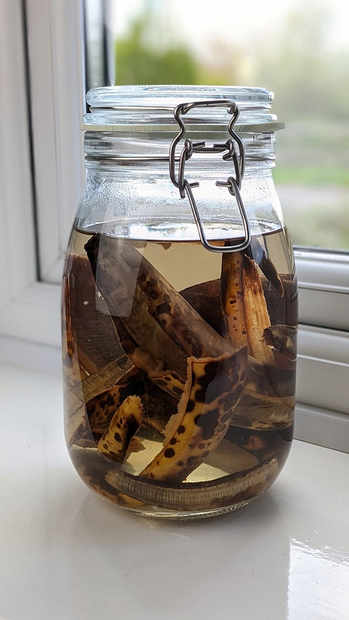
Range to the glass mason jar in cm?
It's 49.4 cm away.
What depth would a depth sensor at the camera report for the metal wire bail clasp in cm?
Maybe 48.4 cm.
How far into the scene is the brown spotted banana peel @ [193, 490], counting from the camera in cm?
50.5 cm.
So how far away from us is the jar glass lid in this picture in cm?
Depth: 49.7 cm.
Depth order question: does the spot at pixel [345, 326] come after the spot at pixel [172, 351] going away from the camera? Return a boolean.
True
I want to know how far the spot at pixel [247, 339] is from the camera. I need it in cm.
Estimated at 50.3 cm.
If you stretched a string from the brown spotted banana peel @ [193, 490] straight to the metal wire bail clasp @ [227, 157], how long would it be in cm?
It's about 15.8 cm.
